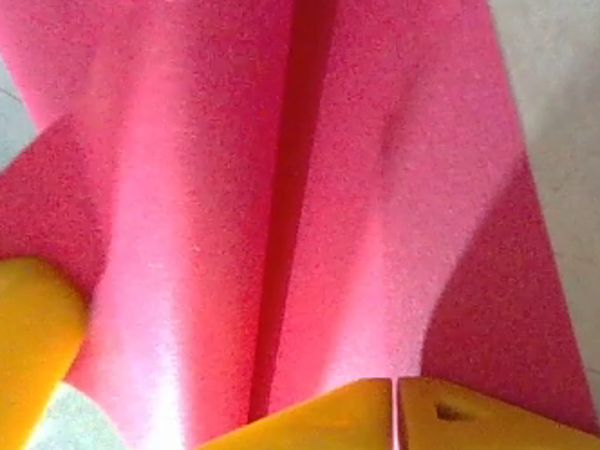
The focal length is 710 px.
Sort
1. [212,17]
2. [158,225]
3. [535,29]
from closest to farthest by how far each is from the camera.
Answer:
[535,29] < [212,17] < [158,225]

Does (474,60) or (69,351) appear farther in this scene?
(69,351)

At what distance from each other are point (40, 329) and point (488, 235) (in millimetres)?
66

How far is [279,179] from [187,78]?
17mm

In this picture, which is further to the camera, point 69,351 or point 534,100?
point 69,351

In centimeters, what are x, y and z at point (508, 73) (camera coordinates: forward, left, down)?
(6.2, -1.9, -1.4)

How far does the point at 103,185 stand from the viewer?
109mm

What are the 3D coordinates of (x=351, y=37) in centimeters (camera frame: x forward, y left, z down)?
(7.3, -0.5, -2.0)

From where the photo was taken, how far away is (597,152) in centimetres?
6.0

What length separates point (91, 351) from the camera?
0.408 ft

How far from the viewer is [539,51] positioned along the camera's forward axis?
0.059m

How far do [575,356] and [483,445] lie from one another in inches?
0.51

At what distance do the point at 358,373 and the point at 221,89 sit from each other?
0.137 feet

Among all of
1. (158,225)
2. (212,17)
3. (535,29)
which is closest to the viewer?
(535,29)

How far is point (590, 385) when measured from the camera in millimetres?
72

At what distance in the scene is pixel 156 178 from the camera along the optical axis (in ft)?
0.340

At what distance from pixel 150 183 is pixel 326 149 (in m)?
0.033

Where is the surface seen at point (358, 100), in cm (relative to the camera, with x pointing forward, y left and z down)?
(7.6, -0.6, -1.4)

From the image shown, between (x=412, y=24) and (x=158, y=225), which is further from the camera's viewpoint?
(x=158, y=225)

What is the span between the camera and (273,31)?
0.080 meters

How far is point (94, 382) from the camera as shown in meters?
0.132

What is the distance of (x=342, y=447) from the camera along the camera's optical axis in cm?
7.4

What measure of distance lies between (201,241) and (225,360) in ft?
0.070
